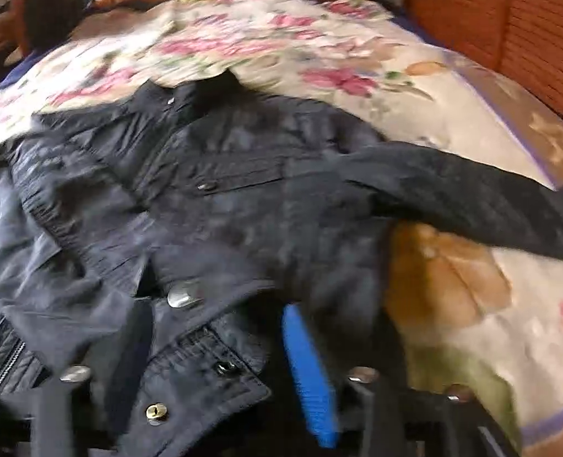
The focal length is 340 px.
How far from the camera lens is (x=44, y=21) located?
3.107 feet

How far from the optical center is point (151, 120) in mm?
422

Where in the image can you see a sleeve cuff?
[200, 393]

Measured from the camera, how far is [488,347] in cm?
21.0

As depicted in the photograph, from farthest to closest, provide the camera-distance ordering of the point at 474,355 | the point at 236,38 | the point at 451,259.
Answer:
1. the point at 236,38
2. the point at 451,259
3. the point at 474,355

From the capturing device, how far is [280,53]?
0.66 m

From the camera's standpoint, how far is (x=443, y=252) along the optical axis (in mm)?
278

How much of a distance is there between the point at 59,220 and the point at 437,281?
0.34 m

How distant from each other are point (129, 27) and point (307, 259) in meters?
1.34

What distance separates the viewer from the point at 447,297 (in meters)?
0.25

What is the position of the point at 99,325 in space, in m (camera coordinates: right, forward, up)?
(-0.117, 0.194, -0.065)

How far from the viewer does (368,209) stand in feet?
0.93

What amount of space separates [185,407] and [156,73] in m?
0.69

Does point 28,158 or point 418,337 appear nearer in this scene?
point 418,337

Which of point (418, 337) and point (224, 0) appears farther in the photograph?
point (224, 0)

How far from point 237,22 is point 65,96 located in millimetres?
726

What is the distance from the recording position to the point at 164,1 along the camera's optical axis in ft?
4.20

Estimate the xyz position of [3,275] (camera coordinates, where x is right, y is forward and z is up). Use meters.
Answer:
(-0.231, 0.215, -0.042)
